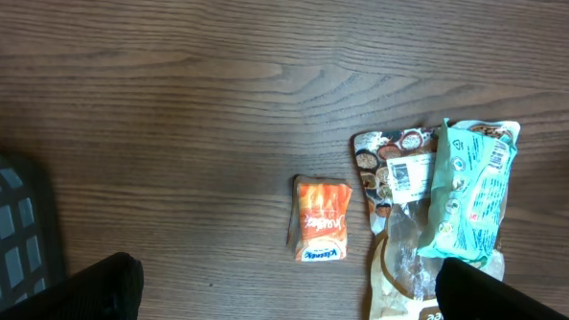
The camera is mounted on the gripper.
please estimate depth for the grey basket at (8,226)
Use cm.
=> 21.6cm
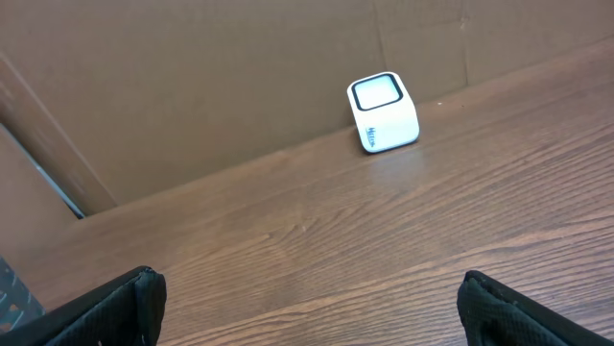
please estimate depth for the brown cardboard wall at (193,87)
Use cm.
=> 58.4cm
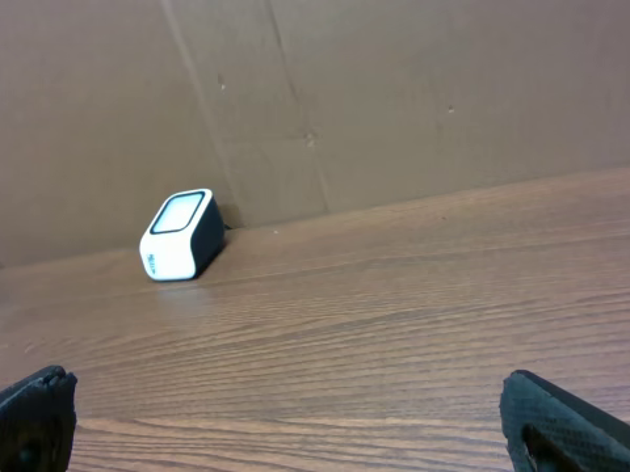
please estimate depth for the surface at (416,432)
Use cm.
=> 28.7cm
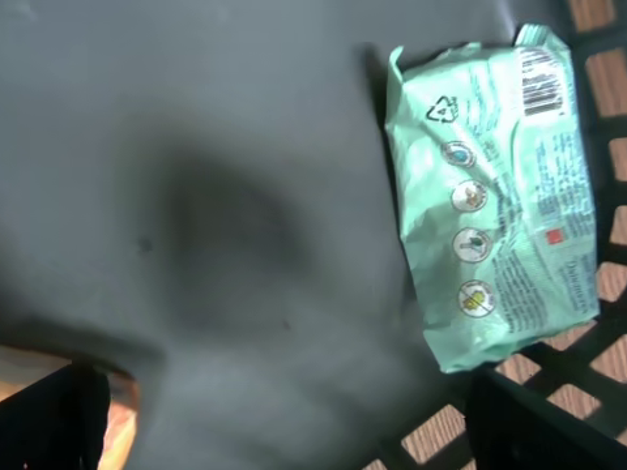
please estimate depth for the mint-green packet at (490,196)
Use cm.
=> 15.6cm
